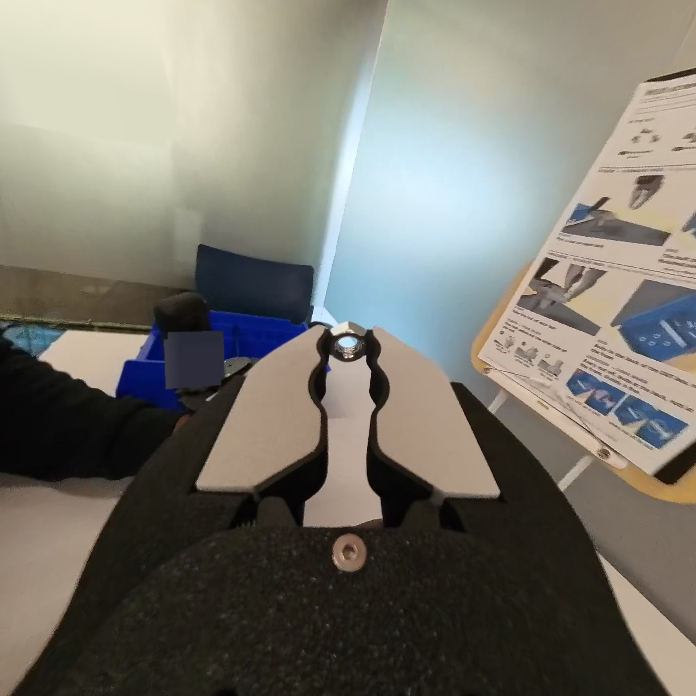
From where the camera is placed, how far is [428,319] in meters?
0.782

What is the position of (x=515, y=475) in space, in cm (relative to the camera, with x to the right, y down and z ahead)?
(3.7, 2.8, 6.5)

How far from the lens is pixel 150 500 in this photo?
59 mm

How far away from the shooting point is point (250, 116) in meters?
1.122

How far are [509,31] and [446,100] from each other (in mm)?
176

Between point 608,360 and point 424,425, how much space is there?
42.0cm

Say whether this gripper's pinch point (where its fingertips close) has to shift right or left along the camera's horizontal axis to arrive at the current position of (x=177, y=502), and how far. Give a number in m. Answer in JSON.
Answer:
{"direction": "left", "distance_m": 0.034}

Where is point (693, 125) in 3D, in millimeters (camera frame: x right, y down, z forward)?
(408, -263, 345)

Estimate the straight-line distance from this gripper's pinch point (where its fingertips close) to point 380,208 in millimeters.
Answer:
1033

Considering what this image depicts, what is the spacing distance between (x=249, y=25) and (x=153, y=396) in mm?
1331

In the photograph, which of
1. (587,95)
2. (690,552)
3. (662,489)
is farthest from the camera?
(587,95)

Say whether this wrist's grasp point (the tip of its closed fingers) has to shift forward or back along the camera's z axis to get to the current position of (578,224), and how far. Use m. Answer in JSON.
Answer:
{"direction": "forward", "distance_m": 0.288}

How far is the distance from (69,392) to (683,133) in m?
0.764

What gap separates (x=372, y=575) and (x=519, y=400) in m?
0.463

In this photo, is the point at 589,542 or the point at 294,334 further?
the point at 294,334

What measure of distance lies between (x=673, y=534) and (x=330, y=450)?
0.433 metres

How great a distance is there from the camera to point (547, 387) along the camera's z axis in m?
0.418

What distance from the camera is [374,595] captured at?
4.4 cm

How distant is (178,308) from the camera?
263mm

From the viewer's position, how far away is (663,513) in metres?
0.358

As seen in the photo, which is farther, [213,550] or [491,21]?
[491,21]

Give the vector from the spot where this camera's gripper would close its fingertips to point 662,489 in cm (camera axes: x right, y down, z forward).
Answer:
(32.0, 15.4, 15.4)

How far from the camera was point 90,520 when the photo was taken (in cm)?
28.8

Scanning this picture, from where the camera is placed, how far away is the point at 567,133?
19.35 inches

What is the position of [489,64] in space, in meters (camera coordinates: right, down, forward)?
(0.315, -0.630, 0.649)

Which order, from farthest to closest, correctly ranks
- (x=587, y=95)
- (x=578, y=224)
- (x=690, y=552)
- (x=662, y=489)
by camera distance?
(x=587, y=95)
(x=578, y=224)
(x=690, y=552)
(x=662, y=489)

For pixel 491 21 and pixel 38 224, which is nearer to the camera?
pixel 491 21
